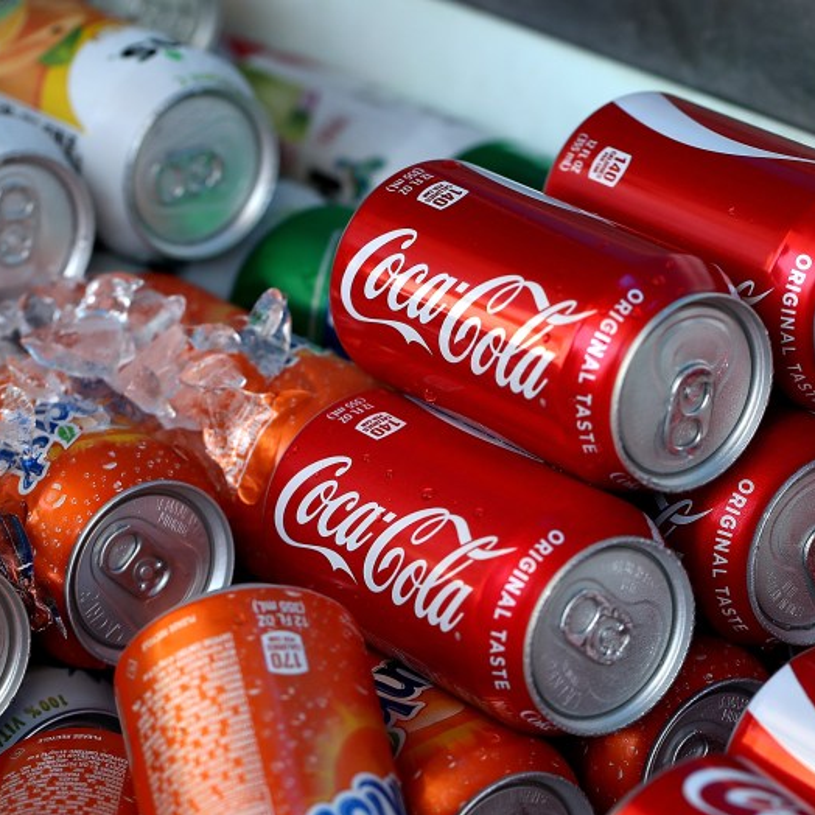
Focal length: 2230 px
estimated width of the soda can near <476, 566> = 0.061 metres
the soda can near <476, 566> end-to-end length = 0.115 metres
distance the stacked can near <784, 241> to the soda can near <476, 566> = 0.116 metres
